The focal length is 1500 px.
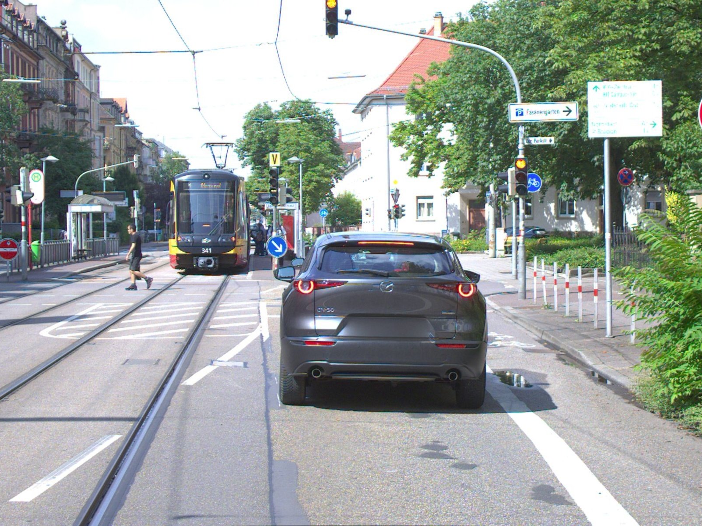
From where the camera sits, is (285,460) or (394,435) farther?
(394,435)

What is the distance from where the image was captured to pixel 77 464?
968cm

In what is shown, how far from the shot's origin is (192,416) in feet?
40.1

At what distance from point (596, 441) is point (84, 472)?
4143mm

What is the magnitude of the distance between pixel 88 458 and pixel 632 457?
12.4ft

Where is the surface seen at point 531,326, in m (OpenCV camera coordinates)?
(3.06, 1.07, 25.41)

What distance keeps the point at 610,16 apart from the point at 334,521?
117ft

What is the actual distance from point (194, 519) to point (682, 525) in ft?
8.62

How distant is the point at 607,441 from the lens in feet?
37.6

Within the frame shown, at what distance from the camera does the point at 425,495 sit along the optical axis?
8.79 metres

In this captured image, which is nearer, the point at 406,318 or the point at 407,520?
the point at 407,520

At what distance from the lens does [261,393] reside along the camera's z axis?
14.1 metres

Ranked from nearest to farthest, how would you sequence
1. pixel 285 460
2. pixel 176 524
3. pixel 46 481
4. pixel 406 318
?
pixel 176 524 < pixel 46 481 < pixel 285 460 < pixel 406 318

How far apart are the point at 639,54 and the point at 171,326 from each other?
1961 centimetres

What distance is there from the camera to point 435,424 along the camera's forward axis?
12.1m

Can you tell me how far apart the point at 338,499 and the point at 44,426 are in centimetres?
373

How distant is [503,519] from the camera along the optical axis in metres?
8.25

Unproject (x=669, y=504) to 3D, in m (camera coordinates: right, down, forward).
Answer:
(1.85, 1.40, 8.76)

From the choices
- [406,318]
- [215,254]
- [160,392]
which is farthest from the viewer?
[215,254]

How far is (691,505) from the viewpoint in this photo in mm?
8797

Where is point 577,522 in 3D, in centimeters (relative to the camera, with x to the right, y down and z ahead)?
(121, 138, 806)

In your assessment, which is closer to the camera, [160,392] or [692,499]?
[692,499]

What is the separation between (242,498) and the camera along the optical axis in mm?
8500
